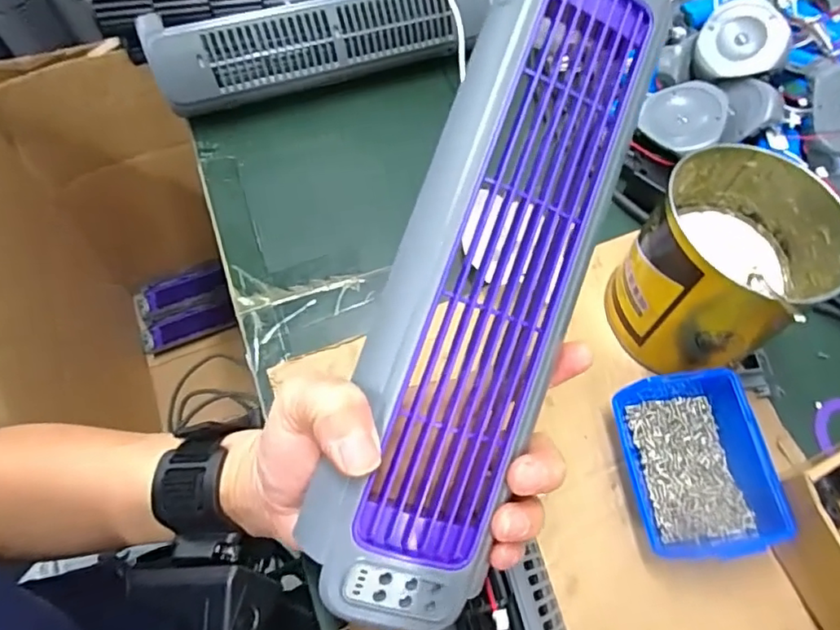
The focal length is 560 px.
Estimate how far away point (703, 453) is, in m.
0.347
